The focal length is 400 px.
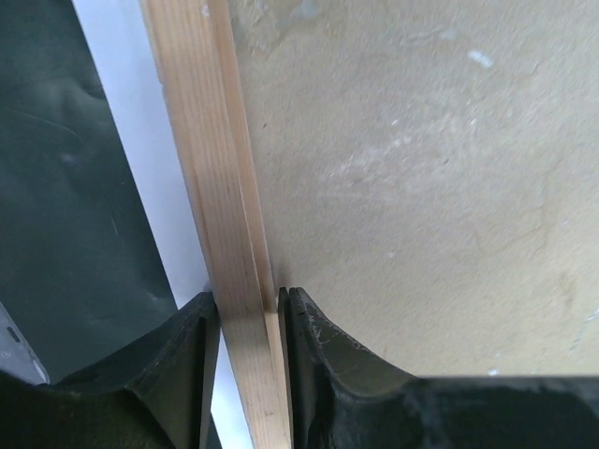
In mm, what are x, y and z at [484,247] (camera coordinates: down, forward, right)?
(9, 163, 73)

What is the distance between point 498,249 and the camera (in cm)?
16.5

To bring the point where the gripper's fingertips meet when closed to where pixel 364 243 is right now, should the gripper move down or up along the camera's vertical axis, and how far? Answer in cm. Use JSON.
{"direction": "up", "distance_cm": 1.9}

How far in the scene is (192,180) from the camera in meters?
0.112

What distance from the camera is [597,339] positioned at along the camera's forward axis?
20.4 cm

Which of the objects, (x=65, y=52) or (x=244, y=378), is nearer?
(x=65, y=52)

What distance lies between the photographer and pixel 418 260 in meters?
0.160

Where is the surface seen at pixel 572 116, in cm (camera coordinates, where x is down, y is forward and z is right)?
(-3.7, 14.2, 9.3)

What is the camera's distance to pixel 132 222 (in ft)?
0.425

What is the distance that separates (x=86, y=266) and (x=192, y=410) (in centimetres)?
7.0

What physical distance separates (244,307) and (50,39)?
96 millimetres

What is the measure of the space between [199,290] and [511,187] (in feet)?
0.395

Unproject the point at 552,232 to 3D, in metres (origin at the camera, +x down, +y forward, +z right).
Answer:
(0.003, 0.165, 0.100)

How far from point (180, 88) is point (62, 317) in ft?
0.321

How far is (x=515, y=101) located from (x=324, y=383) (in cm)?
11.7

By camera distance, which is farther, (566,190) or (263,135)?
(566,190)

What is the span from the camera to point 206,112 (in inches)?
4.16

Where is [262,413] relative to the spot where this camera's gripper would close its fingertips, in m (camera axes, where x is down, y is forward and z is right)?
(0.048, 0.010, 0.003)

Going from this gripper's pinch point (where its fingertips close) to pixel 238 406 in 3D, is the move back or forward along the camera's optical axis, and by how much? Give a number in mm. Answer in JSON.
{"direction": "forward", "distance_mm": 20}

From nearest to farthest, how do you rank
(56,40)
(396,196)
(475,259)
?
(56,40) → (396,196) → (475,259)

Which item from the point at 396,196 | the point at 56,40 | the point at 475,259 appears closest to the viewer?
the point at 56,40

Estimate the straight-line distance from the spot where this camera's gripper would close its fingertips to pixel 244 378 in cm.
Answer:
3.1

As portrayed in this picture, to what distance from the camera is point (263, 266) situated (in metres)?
0.141

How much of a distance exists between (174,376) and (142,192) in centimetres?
6.8

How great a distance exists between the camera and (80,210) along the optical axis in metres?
0.125

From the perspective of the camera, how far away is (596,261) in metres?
0.177

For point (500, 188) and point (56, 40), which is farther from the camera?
point (500, 188)
